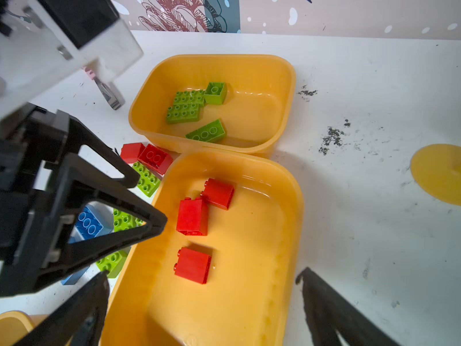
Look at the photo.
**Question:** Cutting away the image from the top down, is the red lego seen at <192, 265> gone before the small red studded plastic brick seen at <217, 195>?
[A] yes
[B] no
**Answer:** [B]

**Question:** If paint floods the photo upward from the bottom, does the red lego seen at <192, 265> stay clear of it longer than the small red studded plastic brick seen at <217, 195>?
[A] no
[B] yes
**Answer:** [A]

